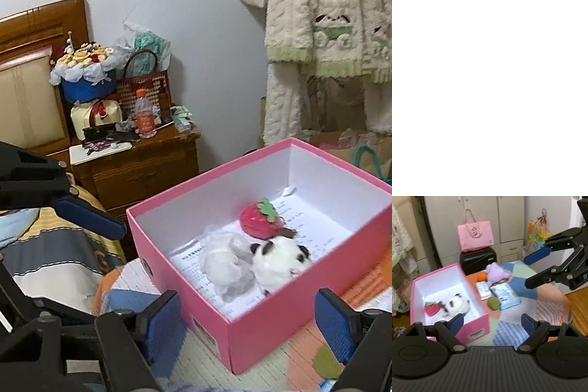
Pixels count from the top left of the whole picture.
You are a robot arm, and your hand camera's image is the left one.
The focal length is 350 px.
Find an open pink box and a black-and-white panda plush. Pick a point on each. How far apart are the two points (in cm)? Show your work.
Open pink box: pixel (301, 302), depth ≈ 34.9 cm
Black-and-white panda plush: pixel (281, 261), depth ≈ 38.4 cm
Offset across the image ≈ 4.3 cm
Depth offset = 38.4 - 34.9 = 3.5 cm
Distance = sqrt(offset across the image^2 + depth offset^2) = sqrt(4.3^2 + 3.5^2) = 5.5 cm
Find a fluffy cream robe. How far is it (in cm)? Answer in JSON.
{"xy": [345, 4], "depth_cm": 80.7}
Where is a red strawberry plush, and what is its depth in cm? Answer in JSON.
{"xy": [260, 218], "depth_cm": 49.5}
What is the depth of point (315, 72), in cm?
93.5
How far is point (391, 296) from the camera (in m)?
0.39
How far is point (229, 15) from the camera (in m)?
1.32
